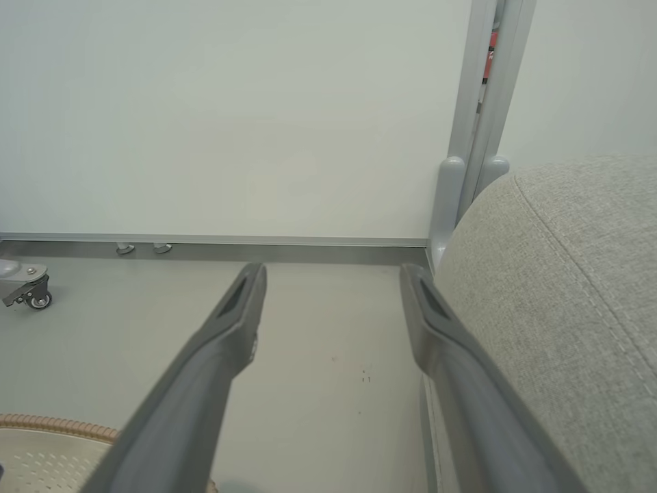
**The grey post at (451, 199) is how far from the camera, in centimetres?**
I'd estimate 56.1 cm.

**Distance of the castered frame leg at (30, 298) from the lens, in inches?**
Its depth is about 23.1 in.

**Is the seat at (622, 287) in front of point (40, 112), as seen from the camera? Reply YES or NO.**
YES.

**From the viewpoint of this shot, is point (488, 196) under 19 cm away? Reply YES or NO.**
NO.

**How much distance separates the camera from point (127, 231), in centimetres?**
Roughly 66.5 cm from the viewpoint.

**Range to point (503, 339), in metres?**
0.191 m or so.

